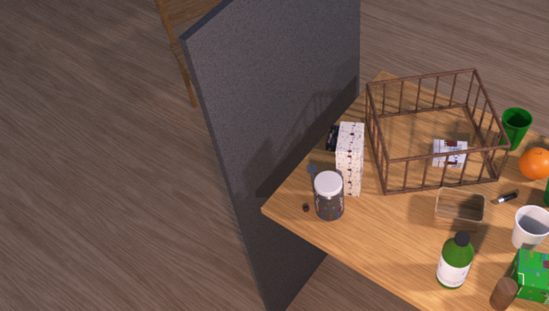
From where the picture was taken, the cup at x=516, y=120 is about one hundred forty centimetres away.
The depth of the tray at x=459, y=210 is one hundred thirty-three centimetres.
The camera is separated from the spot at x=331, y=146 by one hundred forty-seven centimetres.
